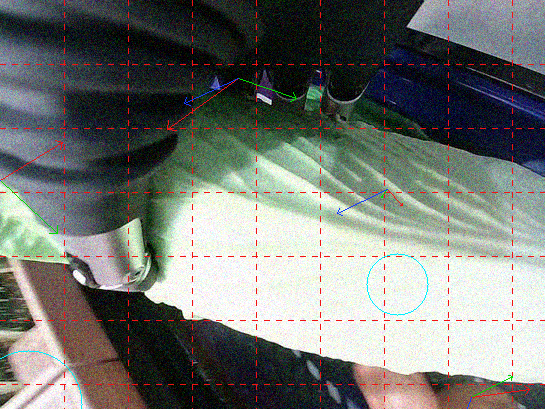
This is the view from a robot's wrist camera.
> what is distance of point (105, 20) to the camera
around 35 mm
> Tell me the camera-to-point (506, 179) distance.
around 96 mm
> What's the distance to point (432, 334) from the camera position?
around 88 mm
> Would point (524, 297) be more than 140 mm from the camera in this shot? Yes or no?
no
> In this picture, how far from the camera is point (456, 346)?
around 90 mm
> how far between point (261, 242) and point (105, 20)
around 59 mm
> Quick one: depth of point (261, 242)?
around 79 mm
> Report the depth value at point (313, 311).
around 87 mm
